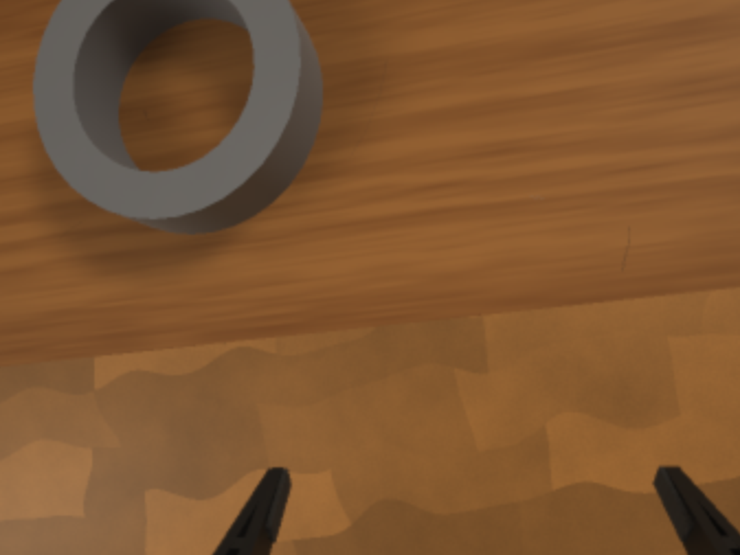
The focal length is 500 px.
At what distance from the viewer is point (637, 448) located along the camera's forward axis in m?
0.165

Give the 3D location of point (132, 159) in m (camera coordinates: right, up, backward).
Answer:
(-0.102, 0.050, -0.235)

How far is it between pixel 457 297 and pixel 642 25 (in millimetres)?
123

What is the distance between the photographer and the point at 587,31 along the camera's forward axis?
0.194m

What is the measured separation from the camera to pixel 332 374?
198 mm

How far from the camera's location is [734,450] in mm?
157

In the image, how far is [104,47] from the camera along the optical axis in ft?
0.749

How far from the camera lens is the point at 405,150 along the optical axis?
0.672 ft

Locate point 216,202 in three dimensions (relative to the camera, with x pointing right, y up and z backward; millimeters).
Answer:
(-56, 26, -195)

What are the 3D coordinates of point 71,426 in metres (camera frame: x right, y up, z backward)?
(-0.129, -0.066, -0.224)

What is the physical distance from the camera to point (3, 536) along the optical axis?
0.734ft

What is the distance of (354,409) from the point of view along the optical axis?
19.4 cm

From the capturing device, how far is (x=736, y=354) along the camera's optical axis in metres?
0.162
